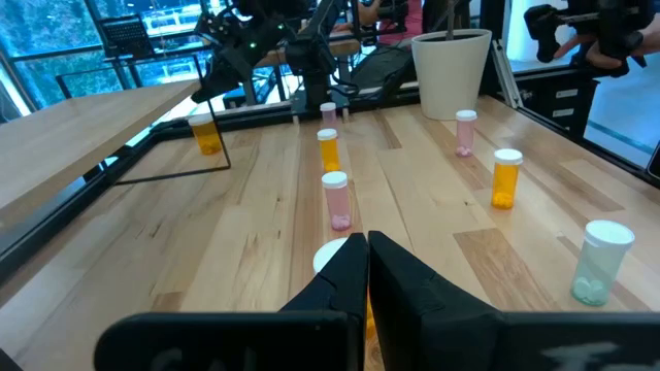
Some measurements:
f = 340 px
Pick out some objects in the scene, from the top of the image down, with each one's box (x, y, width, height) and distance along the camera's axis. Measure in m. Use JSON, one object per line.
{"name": "black chair", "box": [99, 14, 56, 44], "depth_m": 3.450}
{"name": "white plant pot", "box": [412, 29, 80, 91], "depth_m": 0.570}
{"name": "black drawer cabinet", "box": [516, 71, 83, 68], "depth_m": 0.733}
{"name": "wooden board", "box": [0, 81, 199, 147], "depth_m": 0.263}
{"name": "wooden board", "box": [0, 98, 660, 273], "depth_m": 0.382}
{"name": "pink pill bottle", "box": [456, 110, 21, 47], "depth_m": 0.457}
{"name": "orange pill bottle", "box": [318, 129, 22, 44], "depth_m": 0.459}
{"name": "orange pill bottle", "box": [491, 148, 32, 61], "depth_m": 0.333}
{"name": "pink pill bottle", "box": [322, 171, 30, 60], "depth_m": 0.338}

